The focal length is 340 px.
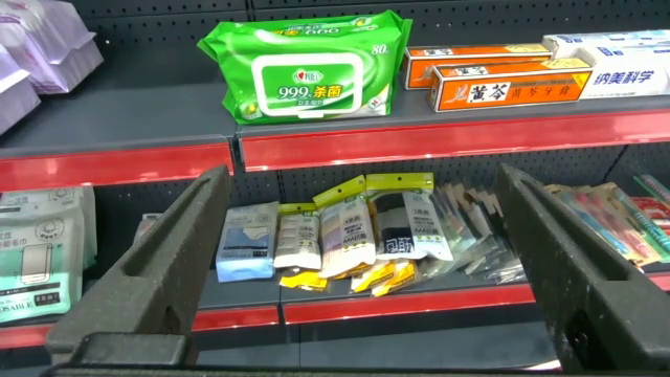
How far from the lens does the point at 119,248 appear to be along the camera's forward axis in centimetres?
79.1

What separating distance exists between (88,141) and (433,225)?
1.931 ft

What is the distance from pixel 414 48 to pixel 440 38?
6.11 inches

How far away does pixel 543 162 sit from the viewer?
0.87 m

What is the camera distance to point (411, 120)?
1.324 ft

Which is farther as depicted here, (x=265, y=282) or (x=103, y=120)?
(x=265, y=282)

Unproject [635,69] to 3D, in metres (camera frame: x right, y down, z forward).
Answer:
(0.367, -0.146, 0.422)

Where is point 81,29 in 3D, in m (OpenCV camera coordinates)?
(-0.361, -0.227, 0.490)

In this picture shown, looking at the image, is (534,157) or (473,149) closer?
(473,149)

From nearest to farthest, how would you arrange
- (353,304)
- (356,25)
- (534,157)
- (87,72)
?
(356,25)
(87,72)
(353,304)
(534,157)

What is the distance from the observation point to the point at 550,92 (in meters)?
0.42

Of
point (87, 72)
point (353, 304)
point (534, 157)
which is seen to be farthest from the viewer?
point (534, 157)

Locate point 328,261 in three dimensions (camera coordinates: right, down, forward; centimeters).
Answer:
(-1.4, 14.8, 70.9)

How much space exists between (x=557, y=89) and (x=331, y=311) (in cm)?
53.7

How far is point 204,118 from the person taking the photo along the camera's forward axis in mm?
428

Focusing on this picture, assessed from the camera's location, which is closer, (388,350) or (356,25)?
(356,25)

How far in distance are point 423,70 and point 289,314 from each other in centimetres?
51.9

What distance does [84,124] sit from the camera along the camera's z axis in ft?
1.40

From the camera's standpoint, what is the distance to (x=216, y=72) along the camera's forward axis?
525 mm

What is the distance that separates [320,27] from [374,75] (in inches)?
2.95

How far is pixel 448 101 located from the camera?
0.41m

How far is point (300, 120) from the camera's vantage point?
1.322 feet

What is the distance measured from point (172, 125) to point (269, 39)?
0.17 meters
